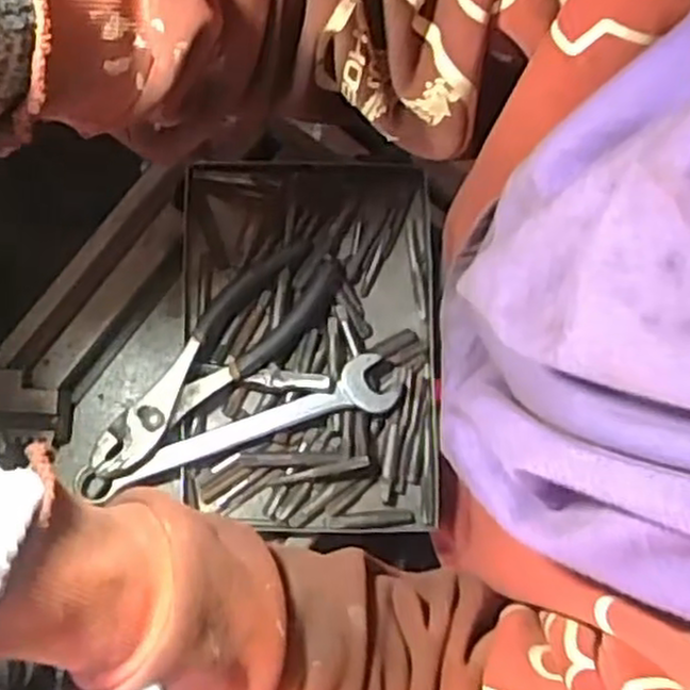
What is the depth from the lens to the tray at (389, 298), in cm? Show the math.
Opposite edges: (306, 161), (306, 535)
Physical size parallel to the image plane ≈ 24.6 cm
Size in pixels = 535 - 161 = 374 px
Focal length ≈ 790 px
Depth = focal length × physical size / size in pixels = 790 × 24.6 / 374 = 52.0 cm
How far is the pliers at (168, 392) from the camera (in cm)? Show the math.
Opposite edges: (102, 478), (324, 258)
Physical size parallel to the image plane ≈ 19.8 cm
Size in pixels = √((324 - 102)² + (478 - 258)²) = 313 px
Depth = focal length × physical size / size in pixels = 790 × 19.8 / 313 = 50.0 cm
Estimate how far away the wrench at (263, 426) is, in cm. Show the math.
Opposite edges: (110, 482), (403, 390)
Physical size parallel to the image plane ≈ 19.1 cm
Size in pixels = √((403 - 110)² + (482 - 390)²) = 307 px
Depth = focal length × physical size / size in pixels = 790 × 19.1 / 307 = 49.1 cm
